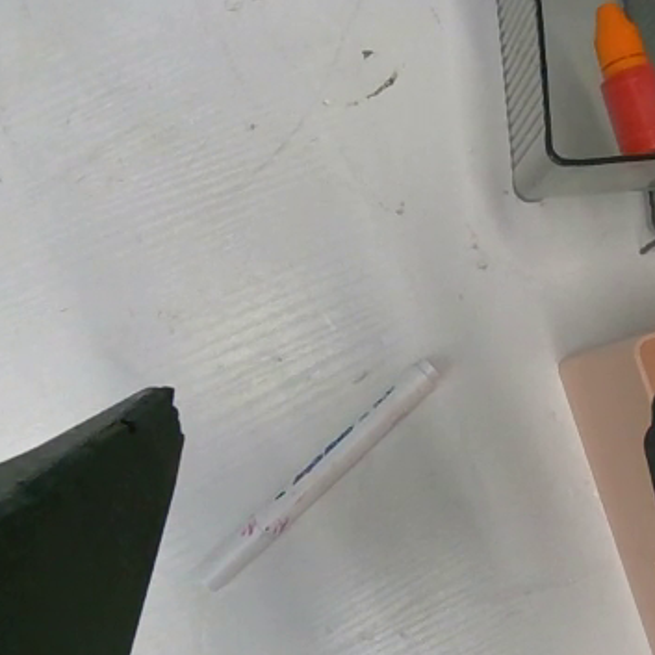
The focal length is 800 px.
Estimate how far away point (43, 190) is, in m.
0.329
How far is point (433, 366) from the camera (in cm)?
33.4
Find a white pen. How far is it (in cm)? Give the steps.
Position in the image: (321, 474)
Endpoints: (204, 582), (435, 365)
Apparent size = sqrt((435 - 204)^2 + (582 - 365)^2) = 317 px
Physical size: about 12.5 cm
Depth = focal length * physical size / apparent size = 800 * 12.5 / 317 = 31.5 cm
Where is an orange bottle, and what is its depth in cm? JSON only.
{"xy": [637, 82], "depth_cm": 28.3}
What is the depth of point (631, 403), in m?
0.271
